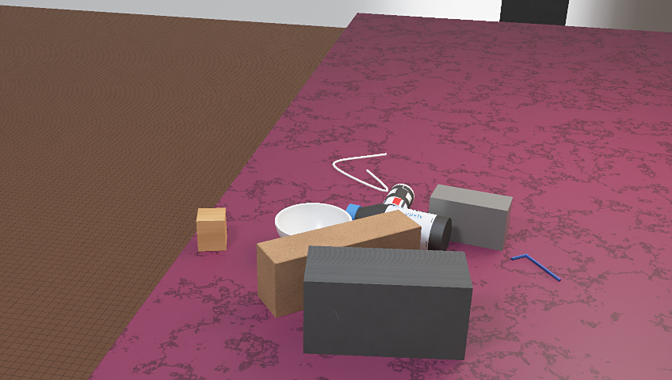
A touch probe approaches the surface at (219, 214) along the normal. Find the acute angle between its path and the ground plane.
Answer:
~90°
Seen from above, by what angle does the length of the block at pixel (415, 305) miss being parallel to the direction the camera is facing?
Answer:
~88°
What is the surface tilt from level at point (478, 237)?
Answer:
~90°
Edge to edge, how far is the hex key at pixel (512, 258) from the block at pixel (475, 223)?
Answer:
~0.02 m
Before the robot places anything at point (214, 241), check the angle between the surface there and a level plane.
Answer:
~90°
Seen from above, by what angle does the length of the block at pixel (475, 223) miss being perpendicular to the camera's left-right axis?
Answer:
~70°
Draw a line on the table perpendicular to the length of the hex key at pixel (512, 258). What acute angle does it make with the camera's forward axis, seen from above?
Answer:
~65°
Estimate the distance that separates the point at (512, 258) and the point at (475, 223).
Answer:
~0.06 m
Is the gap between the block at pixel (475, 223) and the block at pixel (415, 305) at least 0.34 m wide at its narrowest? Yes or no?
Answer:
No
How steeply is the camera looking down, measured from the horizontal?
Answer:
~25°
